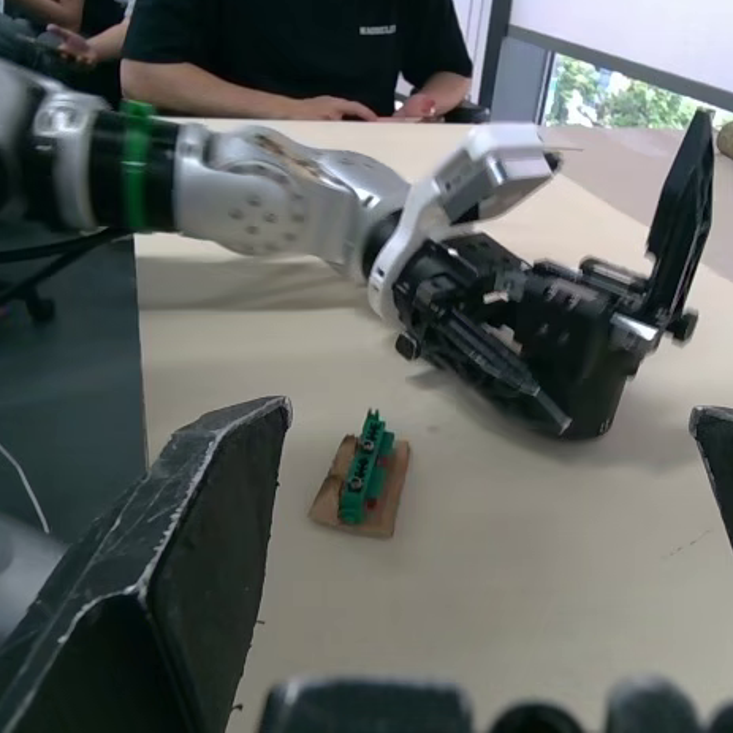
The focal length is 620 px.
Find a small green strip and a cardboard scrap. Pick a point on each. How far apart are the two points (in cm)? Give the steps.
Small green strip: at (136, 114), depth ≈ 29.9 cm
Cardboard scrap: at (380, 520), depth ≈ 22.3 cm
Gap across the image ≈ 21.9 cm
Depth gap = 29.9 - 22.3 = 7.6 cm
Distance = √(gap across the image² + depth gap²) = √(21.9² + 7.6²) = 23.2 cm
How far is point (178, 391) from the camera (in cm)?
26.9
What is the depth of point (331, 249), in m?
0.322
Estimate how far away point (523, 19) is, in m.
1.297
